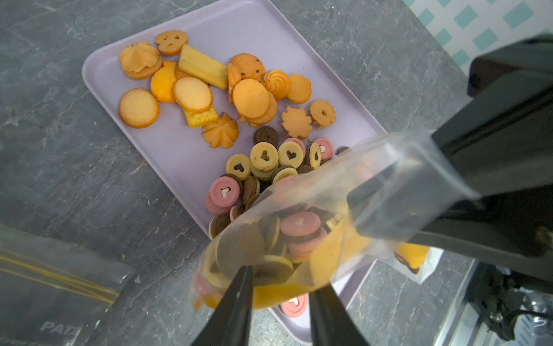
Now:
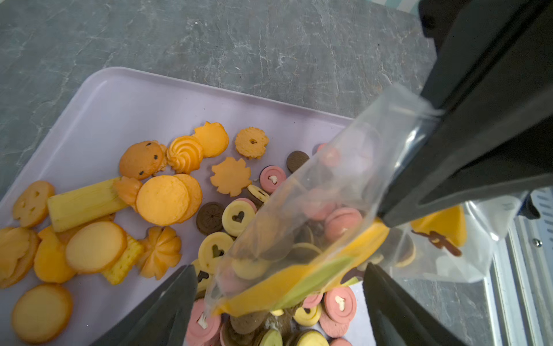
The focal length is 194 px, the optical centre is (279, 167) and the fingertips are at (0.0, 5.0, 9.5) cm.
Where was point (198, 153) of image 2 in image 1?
[285, 89]
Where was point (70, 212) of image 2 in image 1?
[191, 62]
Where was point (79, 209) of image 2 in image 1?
[197, 65]
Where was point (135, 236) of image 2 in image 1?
[215, 109]
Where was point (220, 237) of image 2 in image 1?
[272, 148]
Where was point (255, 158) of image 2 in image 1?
[318, 124]
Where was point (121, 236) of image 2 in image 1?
[210, 100]
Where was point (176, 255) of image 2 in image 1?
[231, 142]
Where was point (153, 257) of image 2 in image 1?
[218, 130]
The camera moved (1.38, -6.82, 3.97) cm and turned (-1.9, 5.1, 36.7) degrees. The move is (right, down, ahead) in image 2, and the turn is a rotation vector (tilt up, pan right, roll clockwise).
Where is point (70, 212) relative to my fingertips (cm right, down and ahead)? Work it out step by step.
Same point in image 1: (191, 62)
Lens distortion: small, but non-square pixels can throw off triangulation
Depth ≈ 16.9 cm
Right of the camera ≈ -18.3 cm
Down from the camera ≈ 3.7 cm
Offset = (right, down, depth) - fingertips = (-18.3, 3.7, 16.9) - (0.0, 5.0, 9.5) = (-18.3, -1.3, 7.4) cm
Between the fingers? no
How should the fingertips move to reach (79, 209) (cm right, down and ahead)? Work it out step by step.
Same point in image 1: (197, 65)
Lens distortion: small, but non-square pixels can throw off triangulation
Depth ≈ 17.2 cm
Right of the camera ≈ -17.7 cm
Down from the camera ≈ 3.5 cm
Offset = (right, down, depth) - fingertips = (-17.7, 3.5, 17.2) - (0.0, 5.0, 9.5) = (-17.7, -1.5, 7.7) cm
Between the fingers? no
